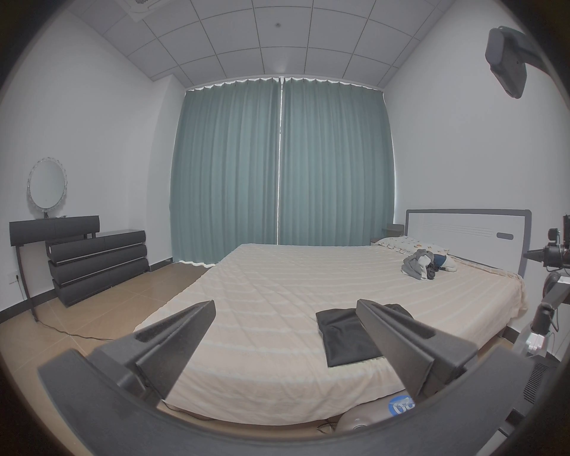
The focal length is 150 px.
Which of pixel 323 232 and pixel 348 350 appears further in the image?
pixel 323 232

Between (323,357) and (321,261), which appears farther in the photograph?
(321,261)

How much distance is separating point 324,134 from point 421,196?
1457 mm

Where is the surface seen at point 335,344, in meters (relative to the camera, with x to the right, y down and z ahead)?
(0.129, 0.292, 0.320)

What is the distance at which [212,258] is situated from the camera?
6.775 feet

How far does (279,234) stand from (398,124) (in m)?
2.332

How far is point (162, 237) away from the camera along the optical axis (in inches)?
73.50

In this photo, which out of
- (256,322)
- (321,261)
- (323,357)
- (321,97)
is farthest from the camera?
(321,97)

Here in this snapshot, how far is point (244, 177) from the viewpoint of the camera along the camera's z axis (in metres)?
1.944

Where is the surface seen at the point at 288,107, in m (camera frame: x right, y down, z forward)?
(0.063, -1.712, 1.839)

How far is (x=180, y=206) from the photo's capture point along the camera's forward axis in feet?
6.537

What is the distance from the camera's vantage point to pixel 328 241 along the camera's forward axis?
201.4 centimetres

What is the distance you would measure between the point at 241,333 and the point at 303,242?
169.7cm

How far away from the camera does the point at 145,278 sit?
1.393 meters

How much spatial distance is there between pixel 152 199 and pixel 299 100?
245.5 cm

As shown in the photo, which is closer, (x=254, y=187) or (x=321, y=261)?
(x=321, y=261)

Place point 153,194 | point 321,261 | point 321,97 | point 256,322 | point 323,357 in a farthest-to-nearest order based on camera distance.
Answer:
point 321,97 > point 153,194 > point 321,261 > point 256,322 > point 323,357

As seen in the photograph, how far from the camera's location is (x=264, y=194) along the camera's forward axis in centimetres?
196.0

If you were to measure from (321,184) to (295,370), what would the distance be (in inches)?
76.95

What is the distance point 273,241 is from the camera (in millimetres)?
2016

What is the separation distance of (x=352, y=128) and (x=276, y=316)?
7.932 feet

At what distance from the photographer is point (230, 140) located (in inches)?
74.83

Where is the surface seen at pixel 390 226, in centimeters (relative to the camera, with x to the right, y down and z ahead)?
(152.8, -1.9, 194.5)
